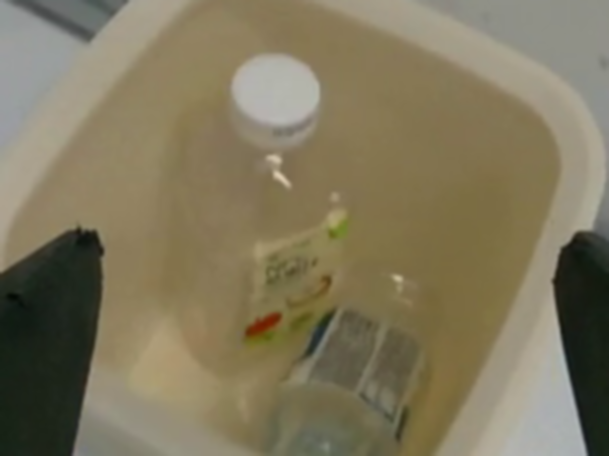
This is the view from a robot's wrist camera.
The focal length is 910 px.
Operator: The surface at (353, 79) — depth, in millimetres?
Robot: 402 mm
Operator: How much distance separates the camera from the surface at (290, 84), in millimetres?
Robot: 393 mm
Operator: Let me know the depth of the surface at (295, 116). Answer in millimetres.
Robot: 385 mm
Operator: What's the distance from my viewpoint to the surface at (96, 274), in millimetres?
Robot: 150 mm
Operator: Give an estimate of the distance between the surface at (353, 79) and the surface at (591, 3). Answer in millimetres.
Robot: 182 mm
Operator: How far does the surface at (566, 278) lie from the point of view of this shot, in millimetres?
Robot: 146 mm
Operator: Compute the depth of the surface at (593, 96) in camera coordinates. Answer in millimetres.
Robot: 555 mm
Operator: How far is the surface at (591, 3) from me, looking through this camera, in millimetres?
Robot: 500 mm
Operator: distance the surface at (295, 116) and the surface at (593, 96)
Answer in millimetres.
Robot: 253 mm
